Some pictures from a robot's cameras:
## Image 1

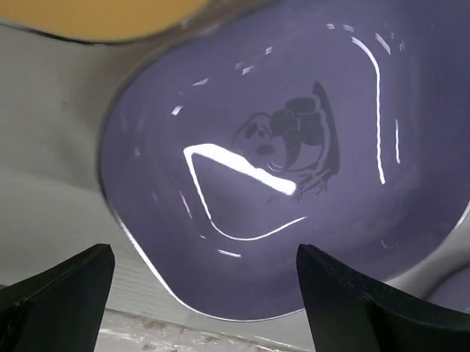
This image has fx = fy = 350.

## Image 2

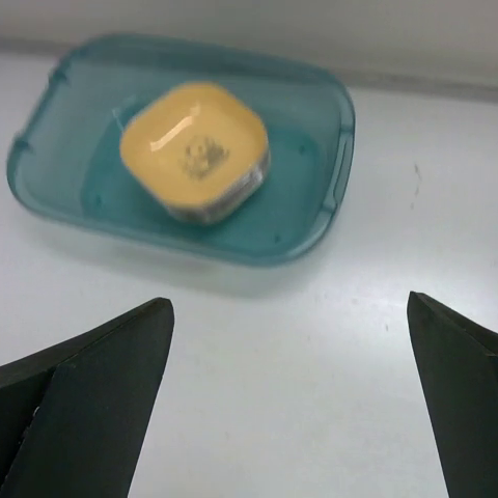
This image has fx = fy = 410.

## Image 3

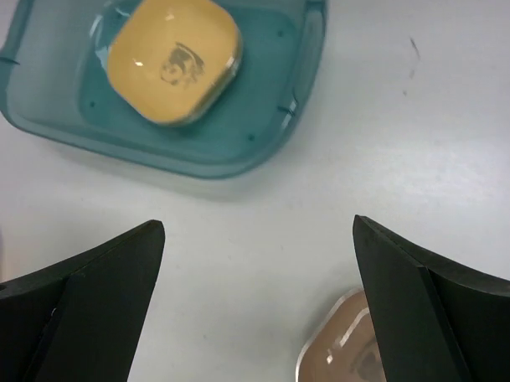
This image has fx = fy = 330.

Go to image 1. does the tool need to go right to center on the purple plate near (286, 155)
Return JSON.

{"result": true}

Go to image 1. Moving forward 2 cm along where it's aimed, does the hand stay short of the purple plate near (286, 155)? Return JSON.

{"result": true}

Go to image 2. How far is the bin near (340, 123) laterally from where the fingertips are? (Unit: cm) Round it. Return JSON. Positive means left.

{"left_cm": -5}

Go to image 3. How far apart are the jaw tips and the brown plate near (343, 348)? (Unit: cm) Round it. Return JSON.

{"result_cm": 23}

